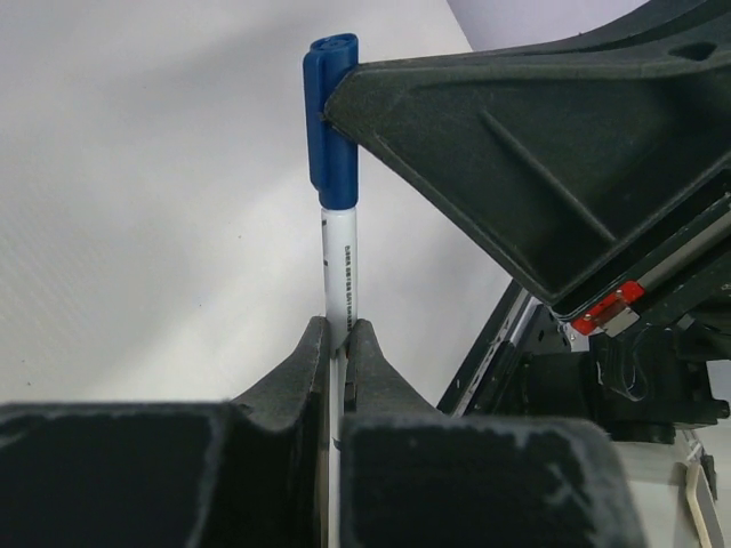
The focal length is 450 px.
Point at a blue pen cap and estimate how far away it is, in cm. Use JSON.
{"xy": [331, 57], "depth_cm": 9.7}
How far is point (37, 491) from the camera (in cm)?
3.1
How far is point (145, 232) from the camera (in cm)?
23.7
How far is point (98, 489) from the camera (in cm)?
3.1
